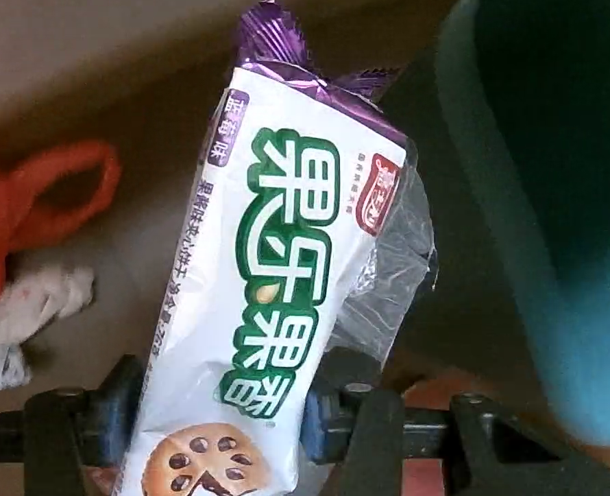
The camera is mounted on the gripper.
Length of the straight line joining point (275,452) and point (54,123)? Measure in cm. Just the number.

39

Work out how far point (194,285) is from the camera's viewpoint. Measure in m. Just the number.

0.10

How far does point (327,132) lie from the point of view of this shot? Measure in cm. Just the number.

10

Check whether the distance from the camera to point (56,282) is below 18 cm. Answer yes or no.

No.

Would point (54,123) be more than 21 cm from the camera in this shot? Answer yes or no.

Yes.

